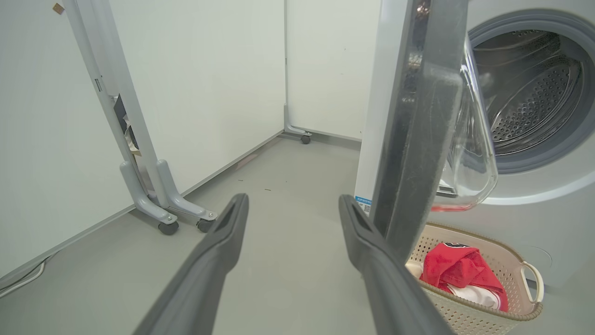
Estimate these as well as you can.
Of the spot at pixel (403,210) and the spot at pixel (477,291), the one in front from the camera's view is the spot at pixel (403,210).
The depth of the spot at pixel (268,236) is 0.708 m.
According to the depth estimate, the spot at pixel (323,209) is 0.855 m from the camera.
